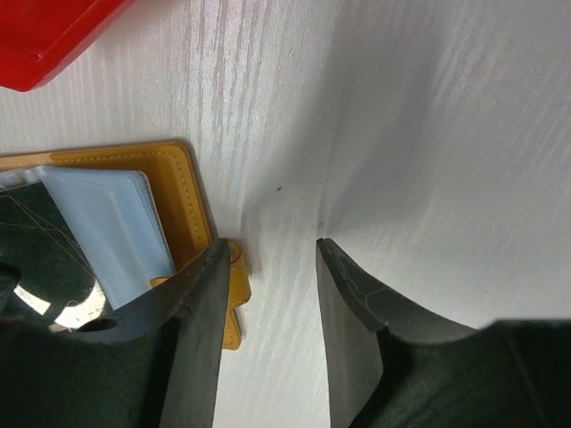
left or right to line up w/ the dark card? left
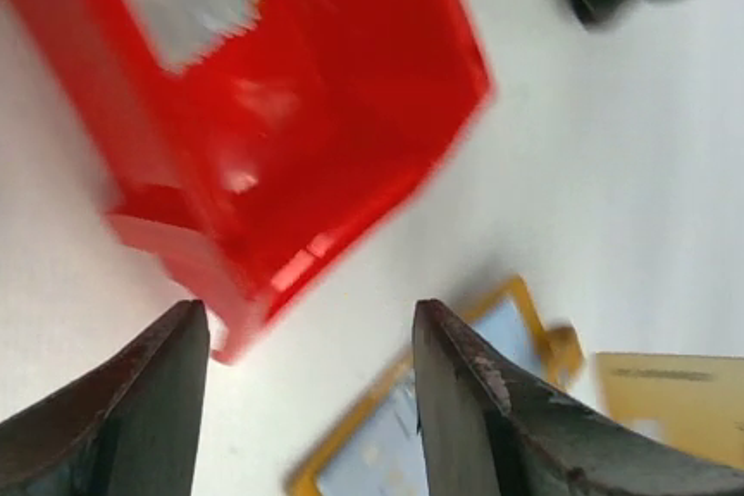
left or right to line up w/ the red bin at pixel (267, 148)? left
